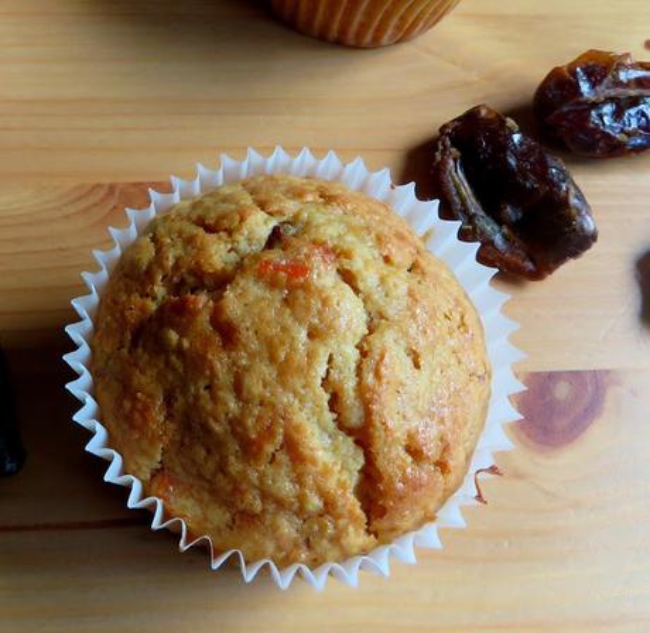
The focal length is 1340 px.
I'm curious how wide the dried date near (x=509, y=195) is. In millimeters, please. Digits only. -> 22
What's the muffin near (x=288, y=370)'s width, in millimeters? Digits only. -> 60
Need to know how long the dried date near (x=509, y=195) is before moving on. In millimeters, please. Digits only. -> 33
Measure the width of the white paper cupcake liner near (x=433, y=240) from the image. In millimeters, please. Digits only. -> 73
Which of these two is further from the camera: the muffin near (x=288, y=370), the dried date near (x=509, y=195)? -> dried date
